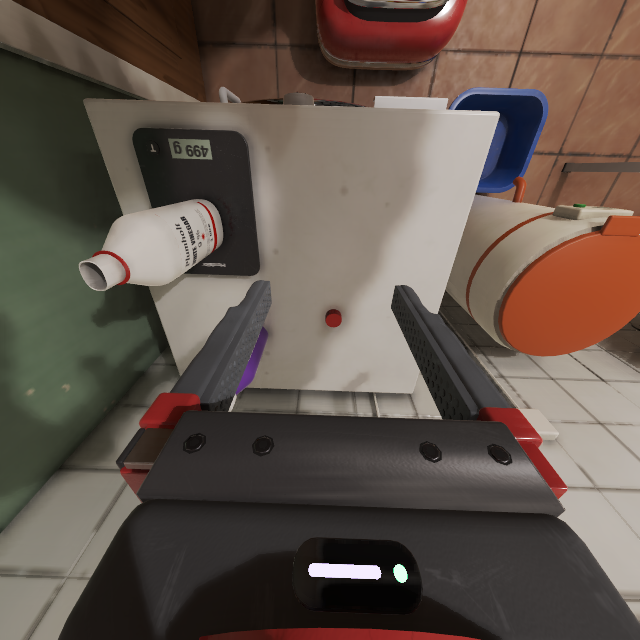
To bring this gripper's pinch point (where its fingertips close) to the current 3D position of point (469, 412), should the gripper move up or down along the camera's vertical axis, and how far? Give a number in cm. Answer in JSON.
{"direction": "down", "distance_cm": 4.6}

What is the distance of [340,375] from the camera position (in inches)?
24.35

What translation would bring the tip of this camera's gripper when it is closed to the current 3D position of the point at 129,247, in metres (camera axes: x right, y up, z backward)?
(-0.193, 0.053, -0.075)

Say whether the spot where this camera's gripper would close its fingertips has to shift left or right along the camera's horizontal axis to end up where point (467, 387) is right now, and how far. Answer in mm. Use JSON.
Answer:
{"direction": "right", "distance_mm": 42}

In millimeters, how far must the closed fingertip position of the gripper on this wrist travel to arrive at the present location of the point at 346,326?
381

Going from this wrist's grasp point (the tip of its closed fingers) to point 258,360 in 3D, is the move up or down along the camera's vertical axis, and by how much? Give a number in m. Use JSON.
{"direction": "down", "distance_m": 0.094}

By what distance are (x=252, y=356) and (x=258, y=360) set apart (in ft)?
0.06

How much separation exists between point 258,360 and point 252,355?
0.02m

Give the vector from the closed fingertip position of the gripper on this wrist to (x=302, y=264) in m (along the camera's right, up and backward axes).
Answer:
(-0.041, 0.088, -0.307)

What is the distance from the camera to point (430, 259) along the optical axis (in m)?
0.46

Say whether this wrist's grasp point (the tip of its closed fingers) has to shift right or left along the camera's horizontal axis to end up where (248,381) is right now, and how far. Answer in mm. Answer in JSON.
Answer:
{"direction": "left", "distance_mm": 132}

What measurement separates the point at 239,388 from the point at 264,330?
0.15 metres

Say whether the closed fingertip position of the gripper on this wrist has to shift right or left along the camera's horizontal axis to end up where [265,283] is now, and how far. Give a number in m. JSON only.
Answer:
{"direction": "left", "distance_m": 0.043}

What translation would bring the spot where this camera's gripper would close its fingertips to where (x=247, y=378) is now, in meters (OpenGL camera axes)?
(-0.133, -0.118, -0.262)

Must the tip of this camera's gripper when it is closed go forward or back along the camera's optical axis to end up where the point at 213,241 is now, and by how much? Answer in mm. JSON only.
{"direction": "forward", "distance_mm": 221}

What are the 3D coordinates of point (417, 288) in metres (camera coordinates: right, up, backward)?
(0.193, 0.062, -0.494)

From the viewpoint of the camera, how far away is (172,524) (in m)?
0.04

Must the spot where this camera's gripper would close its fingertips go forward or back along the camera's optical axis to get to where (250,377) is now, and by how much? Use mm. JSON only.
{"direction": "forward", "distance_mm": 267}

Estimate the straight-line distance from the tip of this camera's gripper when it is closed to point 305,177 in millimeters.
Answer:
315

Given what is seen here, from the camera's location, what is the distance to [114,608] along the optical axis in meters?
0.03
